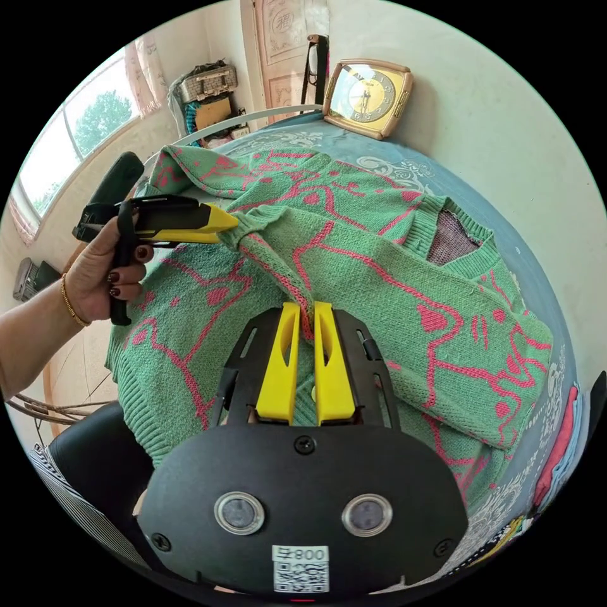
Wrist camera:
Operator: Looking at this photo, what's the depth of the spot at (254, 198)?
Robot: 29.7 cm
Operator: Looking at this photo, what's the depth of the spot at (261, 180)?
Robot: 31.2 cm
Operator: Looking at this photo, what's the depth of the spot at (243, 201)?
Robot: 28.7 cm
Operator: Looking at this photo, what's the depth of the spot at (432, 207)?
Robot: 30.3 cm
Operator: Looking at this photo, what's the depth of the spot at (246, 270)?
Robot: 25.7 cm
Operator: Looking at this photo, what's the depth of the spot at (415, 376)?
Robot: 17.3 cm
